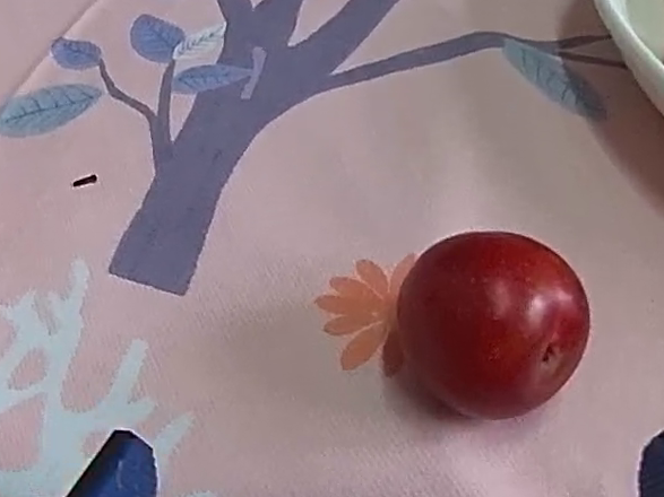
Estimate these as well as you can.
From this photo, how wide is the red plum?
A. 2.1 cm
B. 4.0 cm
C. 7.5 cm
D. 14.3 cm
B
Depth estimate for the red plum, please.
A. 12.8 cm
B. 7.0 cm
A
